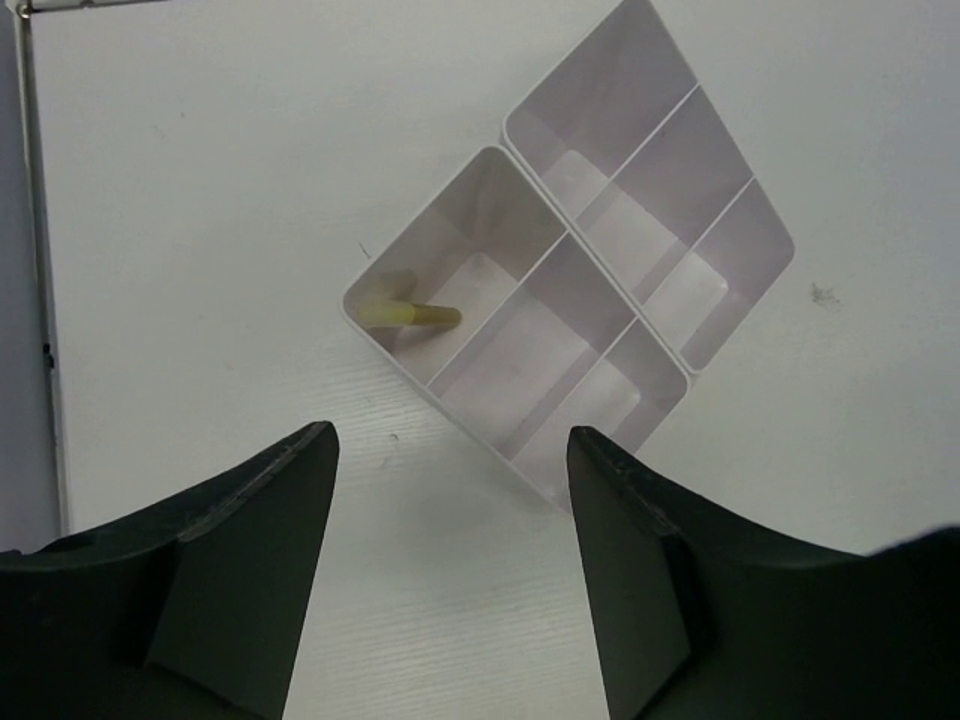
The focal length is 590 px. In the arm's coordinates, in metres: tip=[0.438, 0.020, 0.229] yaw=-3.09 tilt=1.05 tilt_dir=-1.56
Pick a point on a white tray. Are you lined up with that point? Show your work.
White tray: at (572, 239)
Spot straight below the gripper: (442, 455)
Gap right in the image ≈ 0.056 m
Gap up in the image ≈ 0.091 m
Image right, in the arm's axes = (cos(yaw), sin(yaw)) = (cos(-3.09), sin(-3.09)) = (-0.999, -0.052)
Image up, in the arm's axes = (-sin(yaw), cos(yaw)) = (0.052, -0.999)
Move = gap right * image right + gap up * image up = 0.056 * (-0.999, -0.052) + 0.091 * (0.052, -0.999) = (-0.051, -0.094) m
New position = tip + move = (0.438, 0.020) + (-0.051, -0.094) = (0.387, -0.074) m
Distance to move = sqrt((-0.051)^2 + (-0.094)^2) = 0.107 m
Lined up (within 0.02 m)? 0.107 >= 0.02, so no
